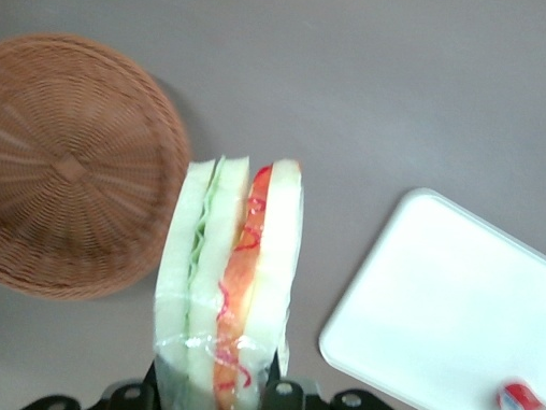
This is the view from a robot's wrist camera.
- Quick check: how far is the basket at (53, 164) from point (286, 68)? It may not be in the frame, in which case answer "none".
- 0.299 metres
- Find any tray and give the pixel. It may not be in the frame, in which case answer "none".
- (445, 306)
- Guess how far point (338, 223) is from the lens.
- 0.534 metres
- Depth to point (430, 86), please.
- 0.507 metres
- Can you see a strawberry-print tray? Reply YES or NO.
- NO
